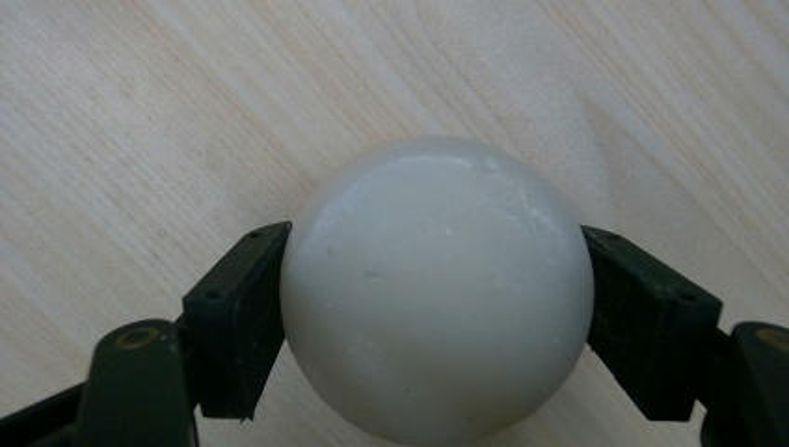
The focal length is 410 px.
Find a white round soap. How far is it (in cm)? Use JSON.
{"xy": [440, 287], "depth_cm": 7.3}
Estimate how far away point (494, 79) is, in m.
0.111
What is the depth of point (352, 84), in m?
0.110
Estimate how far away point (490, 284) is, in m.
0.074
